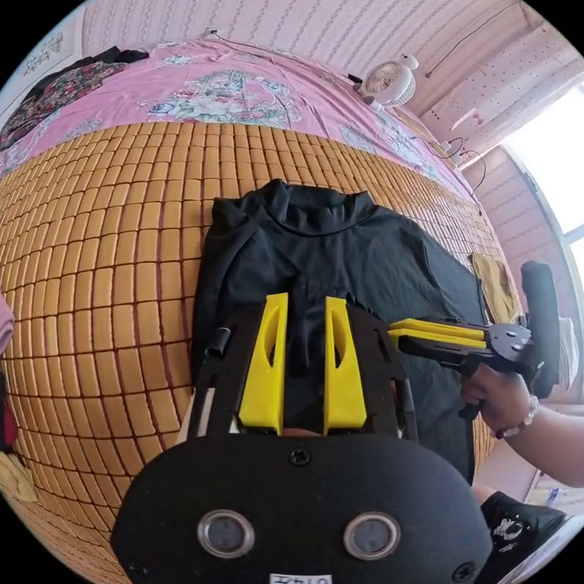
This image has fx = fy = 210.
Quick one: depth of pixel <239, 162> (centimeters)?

24.8 cm.

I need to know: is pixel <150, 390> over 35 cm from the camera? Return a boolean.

False

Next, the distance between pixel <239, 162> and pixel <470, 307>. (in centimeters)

50.7 cm.

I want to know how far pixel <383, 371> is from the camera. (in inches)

2.9 in.

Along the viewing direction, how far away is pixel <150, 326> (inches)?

6.2 in.

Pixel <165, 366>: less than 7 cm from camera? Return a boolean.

False

